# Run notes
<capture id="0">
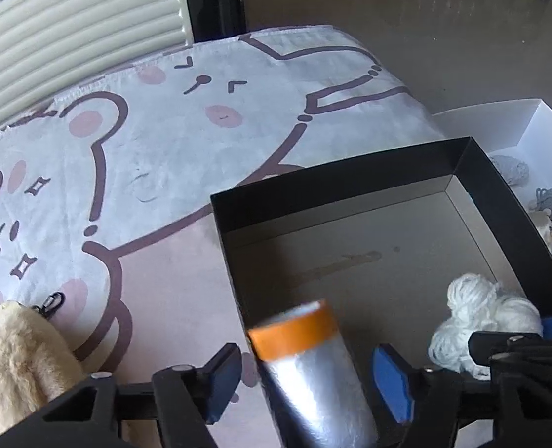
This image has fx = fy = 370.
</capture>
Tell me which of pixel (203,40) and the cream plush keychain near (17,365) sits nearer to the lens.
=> The cream plush keychain near (17,365)
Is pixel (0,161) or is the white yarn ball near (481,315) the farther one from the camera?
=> Pixel (0,161)
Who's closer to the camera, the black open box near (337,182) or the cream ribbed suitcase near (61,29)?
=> The black open box
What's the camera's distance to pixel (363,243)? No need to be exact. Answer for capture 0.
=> 28 centimetres
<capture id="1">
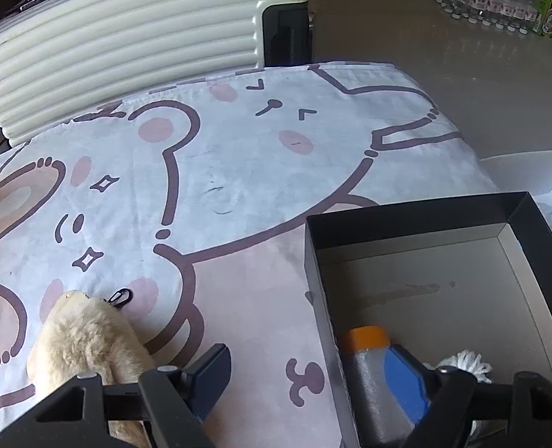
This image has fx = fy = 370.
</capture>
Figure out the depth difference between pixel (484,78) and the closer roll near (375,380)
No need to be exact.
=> 62 centimetres
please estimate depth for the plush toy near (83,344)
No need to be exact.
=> 21 centimetres
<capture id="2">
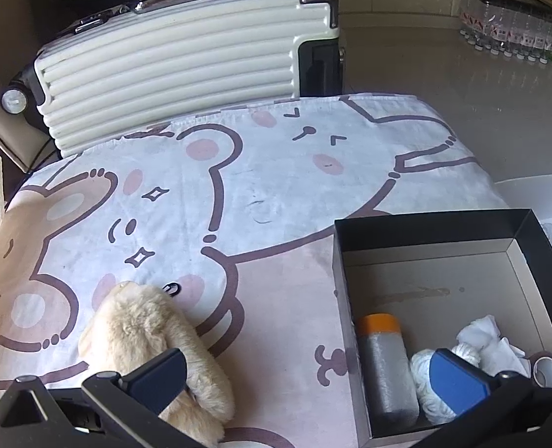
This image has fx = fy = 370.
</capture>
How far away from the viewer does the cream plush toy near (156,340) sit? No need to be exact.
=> 25 centimetres
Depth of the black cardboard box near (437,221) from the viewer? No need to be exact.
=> 31 centimetres
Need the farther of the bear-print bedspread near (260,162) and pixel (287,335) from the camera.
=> The bear-print bedspread near (260,162)
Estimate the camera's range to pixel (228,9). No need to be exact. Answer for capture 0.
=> 45 centimetres
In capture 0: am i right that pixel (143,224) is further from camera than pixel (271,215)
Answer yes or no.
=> Yes
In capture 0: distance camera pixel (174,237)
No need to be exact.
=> 30 centimetres
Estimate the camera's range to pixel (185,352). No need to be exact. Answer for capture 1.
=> 27 centimetres
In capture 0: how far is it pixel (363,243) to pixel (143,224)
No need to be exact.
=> 19 centimetres
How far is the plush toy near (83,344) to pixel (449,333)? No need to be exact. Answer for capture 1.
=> 27 centimetres
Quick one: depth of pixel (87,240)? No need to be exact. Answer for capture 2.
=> 43 centimetres
